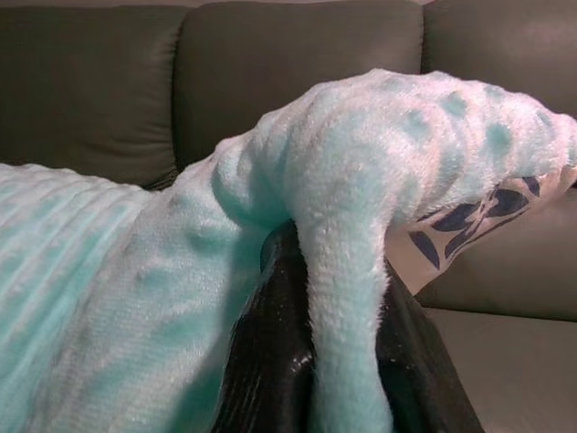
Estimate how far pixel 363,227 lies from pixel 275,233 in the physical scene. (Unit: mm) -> Straight-line distance, pixel 275,233 to pixel 363,227: 34 mm.
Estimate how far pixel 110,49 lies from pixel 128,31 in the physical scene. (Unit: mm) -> Straight-line distance, pixel 128,31 to pixel 110,49: 58 mm.
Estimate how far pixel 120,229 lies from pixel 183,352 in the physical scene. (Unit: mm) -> Straight-line distance, pixel 183,352 to pixel 120,229: 71 mm.
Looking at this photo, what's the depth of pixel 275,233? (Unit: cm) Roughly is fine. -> The depth of pixel 275,233 is 9 cm.
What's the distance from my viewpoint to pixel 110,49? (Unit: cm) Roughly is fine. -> In this image, the depth of pixel 110,49 is roughly 83 cm.
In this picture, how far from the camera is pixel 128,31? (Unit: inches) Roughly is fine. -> The z-distance from the camera to pixel 128,31 is 33 in.
